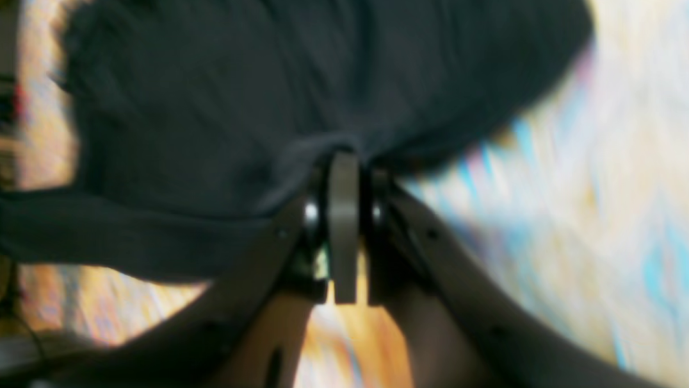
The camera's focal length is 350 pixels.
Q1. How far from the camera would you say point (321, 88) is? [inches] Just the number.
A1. 7.4

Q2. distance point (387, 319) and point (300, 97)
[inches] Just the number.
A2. 5.2

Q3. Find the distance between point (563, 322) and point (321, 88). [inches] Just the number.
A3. 6.2

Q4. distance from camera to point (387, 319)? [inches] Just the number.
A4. 7.7

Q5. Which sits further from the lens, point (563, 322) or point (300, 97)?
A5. point (300, 97)

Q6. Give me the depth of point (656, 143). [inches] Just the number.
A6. 4.9

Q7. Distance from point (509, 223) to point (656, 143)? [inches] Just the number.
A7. 2.3

